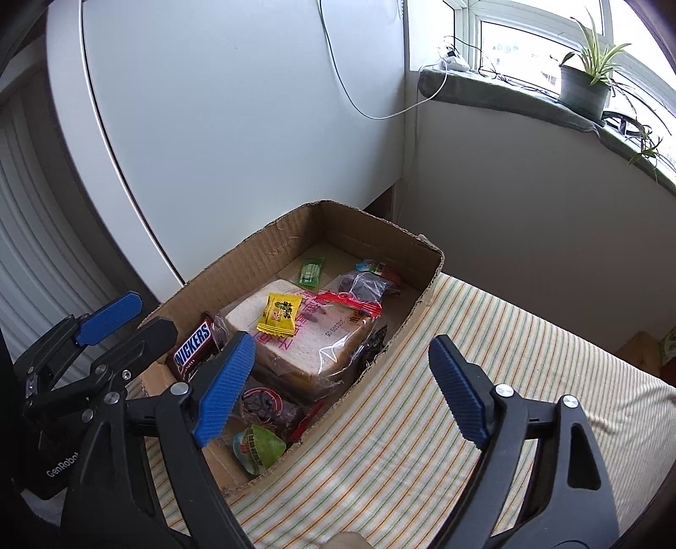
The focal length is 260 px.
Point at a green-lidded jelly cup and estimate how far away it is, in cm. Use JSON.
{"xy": [258, 448], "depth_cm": 14.2}
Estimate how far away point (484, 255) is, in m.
0.67
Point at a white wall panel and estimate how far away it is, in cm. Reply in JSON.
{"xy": [236, 127], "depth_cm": 26.6}
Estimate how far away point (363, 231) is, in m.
0.28
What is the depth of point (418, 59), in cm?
48.3
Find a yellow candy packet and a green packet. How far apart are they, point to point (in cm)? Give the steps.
Yellow candy packet: pixel (279, 315), depth ~ 18.9 cm
Green packet: pixel (310, 273), depth ~ 28.3 cm
Gap in the image plane ~ 3.2 cm
Depth gap = 28.3 - 18.9 = 9.4 cm
Total distance = sqrt(gap in the image plane**2 + depth gap**2) = sqrt(3.2**2 + 9.4**2) = 9.9 cm
